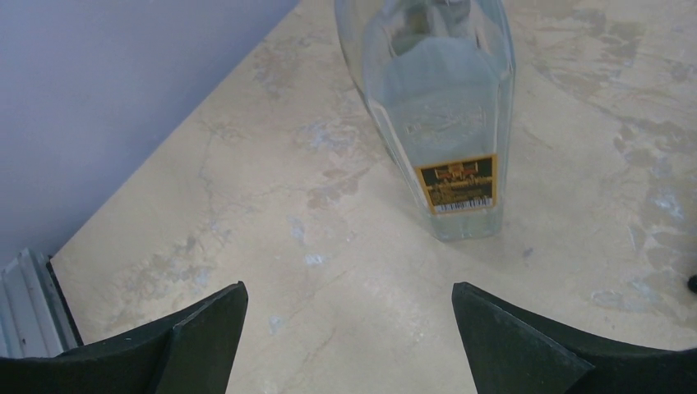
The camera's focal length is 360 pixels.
the square bottle at (444,107) to the surface at (0,181) dist ... 0.57 m
the square bottle at (444,107) depth from viewpoint ... 0.16 m
viewer distance to the surface at (0,181) ... 0.45 m
greater camera distance (the surface at (217,281), the surface at (546,235)) ... the surface at (217,281)
distant one of the surface at (85,245), the surface at (433,81) ... the surface at (85,245)
